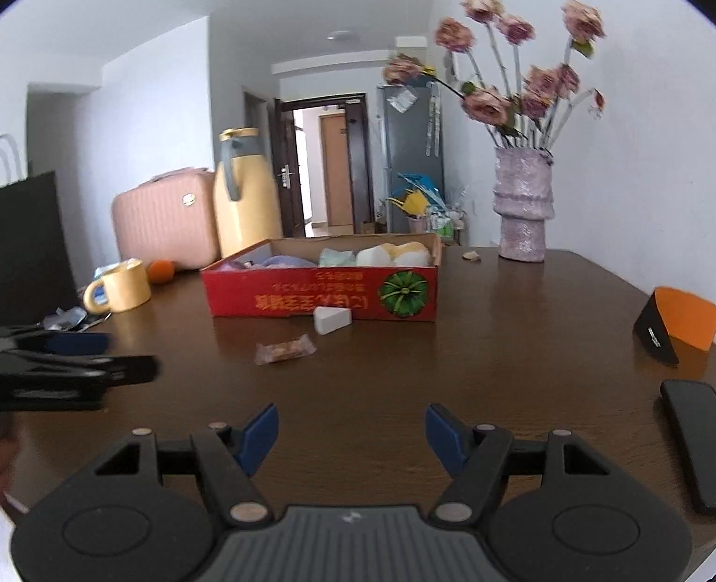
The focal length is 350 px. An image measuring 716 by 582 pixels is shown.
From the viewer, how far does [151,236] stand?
74.4 centimetres

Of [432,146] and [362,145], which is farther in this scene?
[362,145]

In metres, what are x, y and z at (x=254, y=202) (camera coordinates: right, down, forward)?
(-0.210, -0.185, 0.680)

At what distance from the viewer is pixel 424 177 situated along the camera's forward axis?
9.089ft

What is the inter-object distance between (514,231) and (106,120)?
3887 millimetres

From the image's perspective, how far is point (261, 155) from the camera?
2.295 feet

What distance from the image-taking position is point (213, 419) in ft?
0.873

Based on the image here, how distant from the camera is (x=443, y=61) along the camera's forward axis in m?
2.326

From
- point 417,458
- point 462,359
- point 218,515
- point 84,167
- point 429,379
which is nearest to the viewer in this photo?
point 218,515

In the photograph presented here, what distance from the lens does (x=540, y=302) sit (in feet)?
1.525

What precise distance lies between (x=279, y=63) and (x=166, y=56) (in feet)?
6.591

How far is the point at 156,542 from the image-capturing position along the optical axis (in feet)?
0.134

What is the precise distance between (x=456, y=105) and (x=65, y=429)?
2658mm

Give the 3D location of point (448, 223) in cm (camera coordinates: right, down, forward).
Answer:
(55.9, -42.2, 209.7)

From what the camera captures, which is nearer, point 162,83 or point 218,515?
point 218,515

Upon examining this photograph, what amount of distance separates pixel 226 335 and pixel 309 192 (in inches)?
199.04

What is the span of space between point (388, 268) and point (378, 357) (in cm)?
10.9

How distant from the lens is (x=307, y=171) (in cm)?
510.0

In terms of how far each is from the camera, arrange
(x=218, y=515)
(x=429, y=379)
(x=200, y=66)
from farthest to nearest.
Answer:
(x=200, y=66) → (x=429, y=379) → (x=218, y=515)

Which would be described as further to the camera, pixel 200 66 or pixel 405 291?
pixel 200 66

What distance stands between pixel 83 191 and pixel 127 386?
3.973 m

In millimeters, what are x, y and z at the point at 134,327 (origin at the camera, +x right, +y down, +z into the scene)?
(-366, 51, 485)

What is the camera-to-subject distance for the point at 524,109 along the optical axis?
1.734 feet
